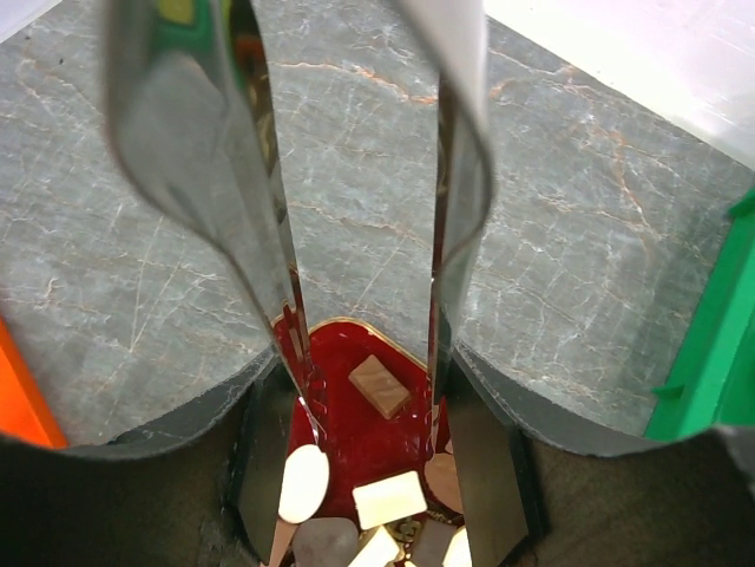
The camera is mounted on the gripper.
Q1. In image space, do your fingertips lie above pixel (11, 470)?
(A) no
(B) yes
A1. (B) yes

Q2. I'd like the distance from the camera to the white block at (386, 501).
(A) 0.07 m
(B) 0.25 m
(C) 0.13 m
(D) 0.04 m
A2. (B) 0.25 m

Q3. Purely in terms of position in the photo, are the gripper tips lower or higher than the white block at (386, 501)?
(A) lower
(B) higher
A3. (B) higher

